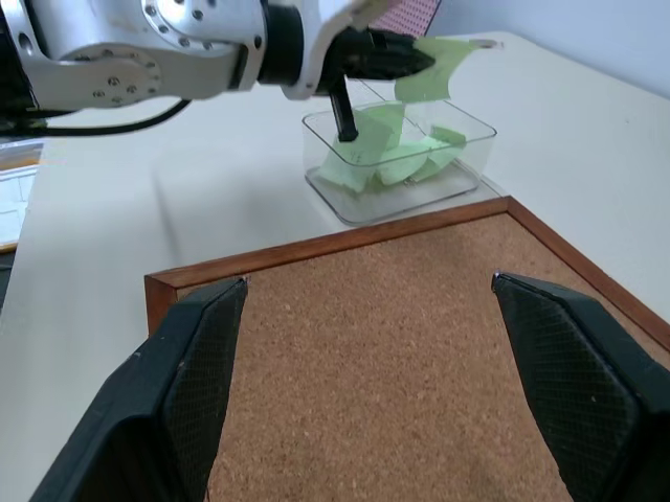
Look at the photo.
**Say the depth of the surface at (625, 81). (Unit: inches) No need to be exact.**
27

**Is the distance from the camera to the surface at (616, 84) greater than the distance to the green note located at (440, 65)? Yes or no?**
Yes.

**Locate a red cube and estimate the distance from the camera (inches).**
Red cube not found.

